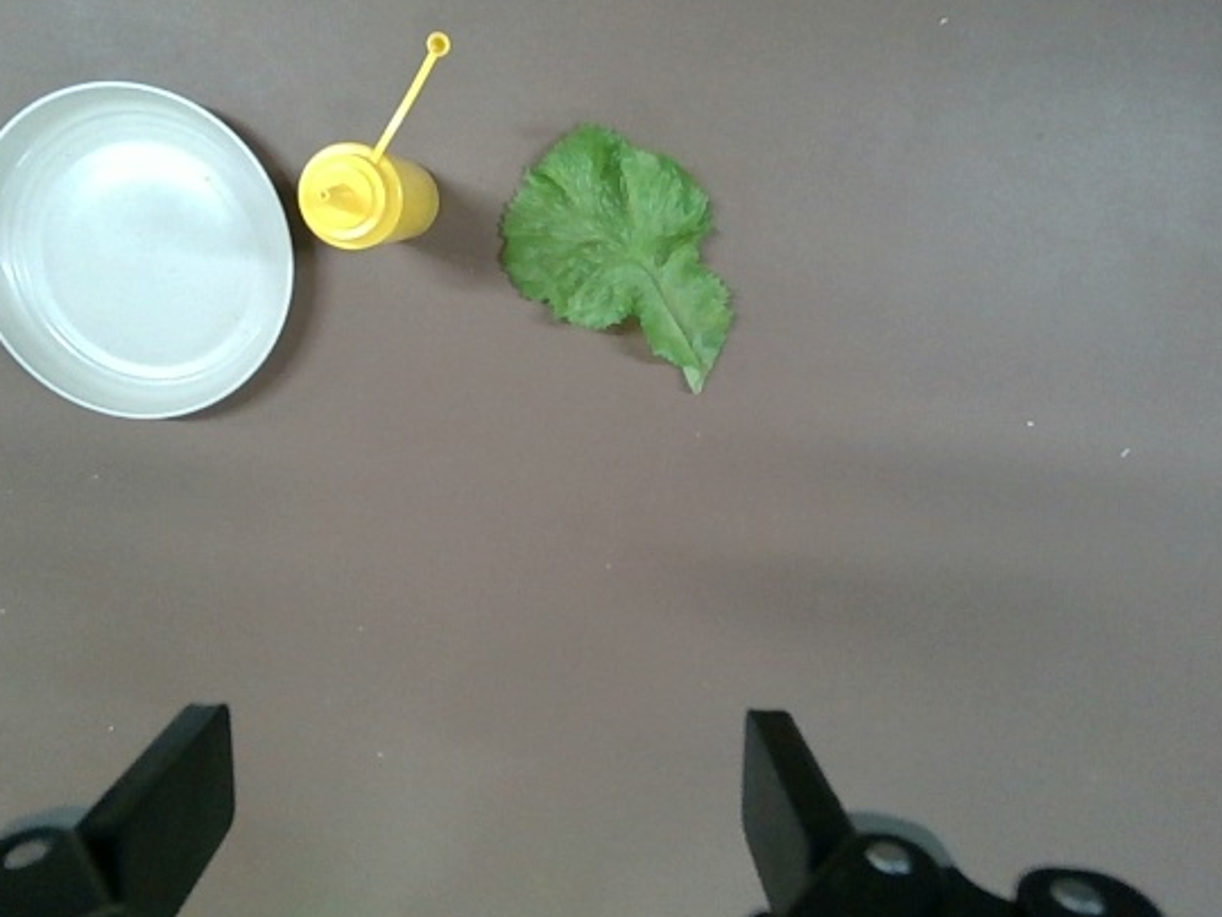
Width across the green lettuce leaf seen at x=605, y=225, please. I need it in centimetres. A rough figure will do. around 14 cm
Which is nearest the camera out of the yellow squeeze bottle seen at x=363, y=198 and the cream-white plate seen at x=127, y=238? the yellow squeeze bottle
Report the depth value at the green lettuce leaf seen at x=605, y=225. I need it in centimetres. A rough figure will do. around 52 cm
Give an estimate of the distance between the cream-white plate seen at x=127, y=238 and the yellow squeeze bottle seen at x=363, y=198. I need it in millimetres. around 234 mm
